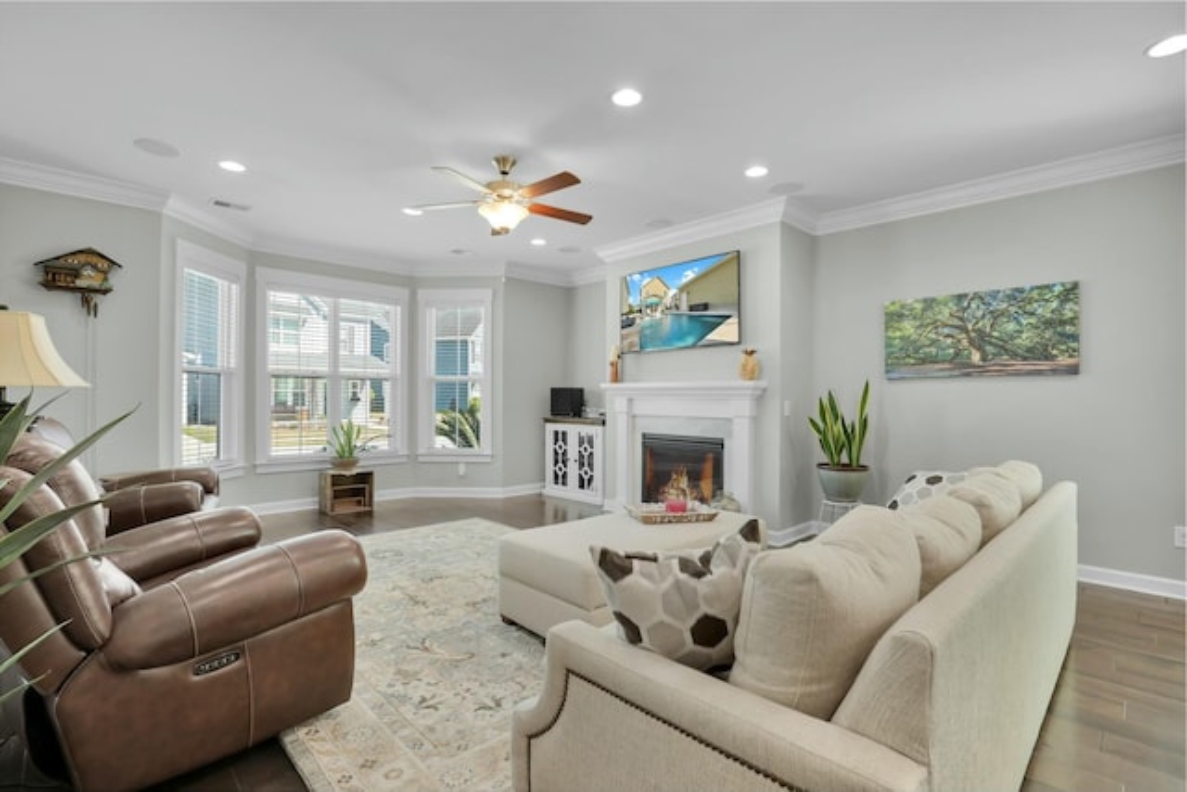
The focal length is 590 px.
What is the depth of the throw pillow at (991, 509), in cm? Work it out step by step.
Edges: (969, 472), (1008, 526)
Physical span ≈ 20.5 cm
Apparent span = √((1008 − 969)² + (526 − 472)²) = 67 px
Depth = focal length × physical span / apparent span = 590 × 20.5 / 67 = 180.5 cm
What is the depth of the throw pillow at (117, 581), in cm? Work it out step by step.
Edges: (104, 556), (127, 600)
Physical span ≈ 13.8 cm
Apparent span = √((127 − 104)² + (600 − 556)²) = 50 px
Depth = focal length × physical span / apparent span = 590 × 13.8 / 50 = 162.8 cm
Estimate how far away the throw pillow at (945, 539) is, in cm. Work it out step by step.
Edges: (899, 508), (925, 596)
Physical span ≈ 22.2 cm
Apparent span = √((925 − 899)² + (596 − 508)²) = 92 px
Depth = focal length × physical span / apparent span = 590 × 22.2 / 92 = 142.4 cm
